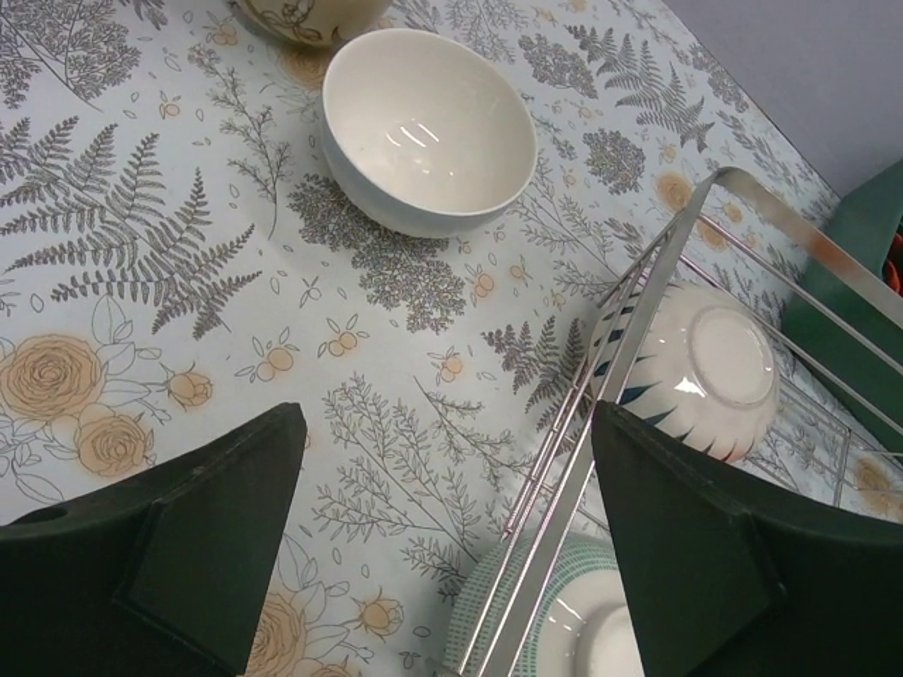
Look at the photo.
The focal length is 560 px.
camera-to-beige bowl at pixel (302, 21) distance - 31 cm
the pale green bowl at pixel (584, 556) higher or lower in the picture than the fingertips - lower
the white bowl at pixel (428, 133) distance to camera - 34 cm
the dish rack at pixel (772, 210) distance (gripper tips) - 24 cm
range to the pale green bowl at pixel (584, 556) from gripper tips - 13 cm
